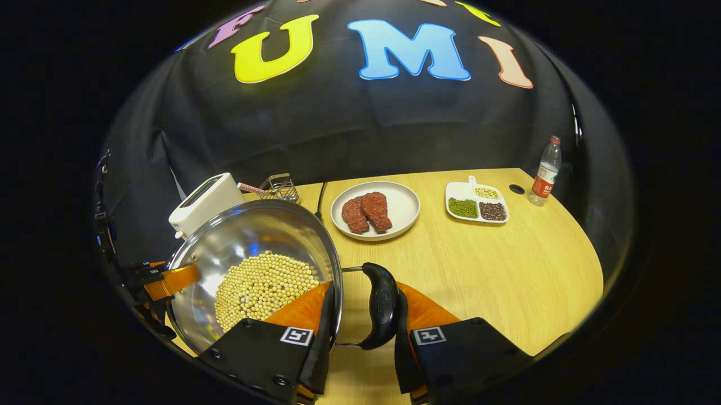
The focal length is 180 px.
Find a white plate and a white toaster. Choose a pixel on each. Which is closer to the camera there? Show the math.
White plate: pixel (404, 203), depth ≈ 44.2 cm
White toaster: pixel (216, 196), depth ≈ 33.8 cm
Compare the depths: 33.8 < 44.2
Closer: white toaster
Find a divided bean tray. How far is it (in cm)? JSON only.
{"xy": [459, 190], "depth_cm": 44.0}
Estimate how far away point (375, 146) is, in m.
0.555
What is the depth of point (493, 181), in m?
0.474
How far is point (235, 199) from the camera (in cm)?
41.2
